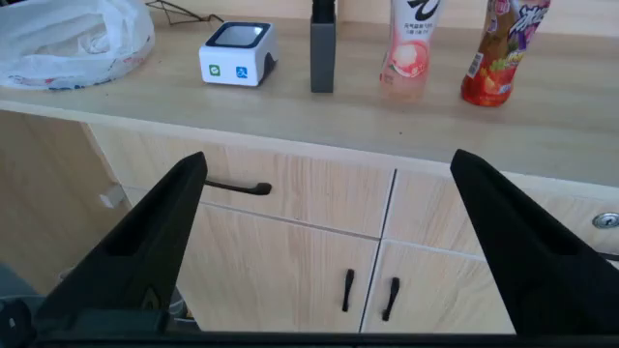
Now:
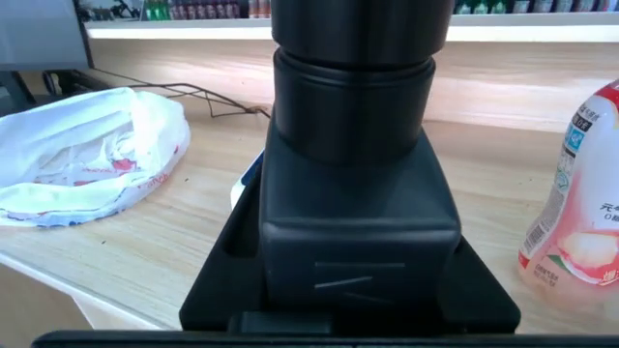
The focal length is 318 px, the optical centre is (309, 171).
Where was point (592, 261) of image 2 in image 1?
[406, 62]
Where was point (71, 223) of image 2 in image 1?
[75, 87]
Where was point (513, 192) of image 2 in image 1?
hidden
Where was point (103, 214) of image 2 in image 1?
[100, 80]
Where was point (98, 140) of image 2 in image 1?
[71, 40]
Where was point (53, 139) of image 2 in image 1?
[32, 36]
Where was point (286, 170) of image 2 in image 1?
moved
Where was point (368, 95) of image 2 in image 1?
moved
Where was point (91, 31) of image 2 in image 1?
out of view
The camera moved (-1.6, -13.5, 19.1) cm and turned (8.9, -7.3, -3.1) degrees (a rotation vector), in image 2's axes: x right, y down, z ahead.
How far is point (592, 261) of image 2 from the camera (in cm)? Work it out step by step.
In image 1: (406, 62)
Lens distortion: small
With the camera's turn undone = (406, 62) rotated by (-8.9, 7.3, 3.1) degrees = (452, 117)
Parallax in y = 117 − 261 = -144 px
Pixels from centre = 117 − 171 = -54 px
Depth = (focal length × move down − pixels from centre × move ahead) ÷ parallax = (318 × (-13.5) − (-54) × 19.1) ÷ (-144) = (-4293 − (-1031.4)) ÷ (-144) = -3261.6 ÷ (-144) = 22.6 cm
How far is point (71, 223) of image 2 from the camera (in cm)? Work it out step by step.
In image 1: (75, 87)
Lens distortion: small
With the camera's turn undone = (75, 87) rotated by (-8.9, 7.3, 3.1) degrees = (141, 132)
Parallax in y = 132 − 223 = -91 px
Pixels from centre = 132 − 171 = -39 px
Depth = (focal length × move down − pixels from centre × move ahead) ÷ parallax = (318 × (-13.5) − (-39) × 19.1) ÷ (-91) = (-4293 − (-744.9)) ÷ (-91) = -3548.1 ÷ (-91) = 39.0 cm
